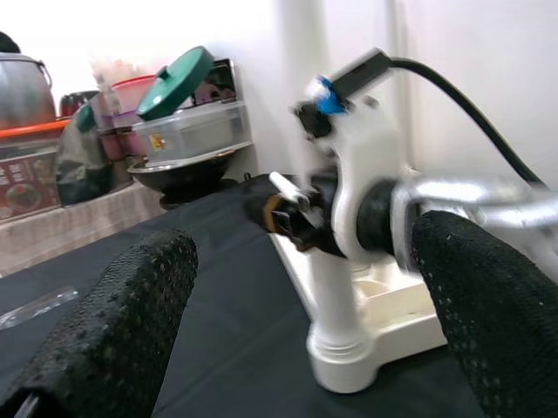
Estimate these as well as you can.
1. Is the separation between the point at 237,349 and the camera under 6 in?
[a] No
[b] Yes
a
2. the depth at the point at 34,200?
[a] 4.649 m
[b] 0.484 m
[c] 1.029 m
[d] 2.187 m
c
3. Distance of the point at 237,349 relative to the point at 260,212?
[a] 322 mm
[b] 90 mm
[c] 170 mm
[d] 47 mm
c
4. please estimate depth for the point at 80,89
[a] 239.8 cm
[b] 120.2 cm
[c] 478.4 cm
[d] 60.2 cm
b
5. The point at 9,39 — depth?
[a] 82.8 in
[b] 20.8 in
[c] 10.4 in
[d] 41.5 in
d
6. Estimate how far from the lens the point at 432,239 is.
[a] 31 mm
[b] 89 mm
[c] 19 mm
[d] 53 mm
b
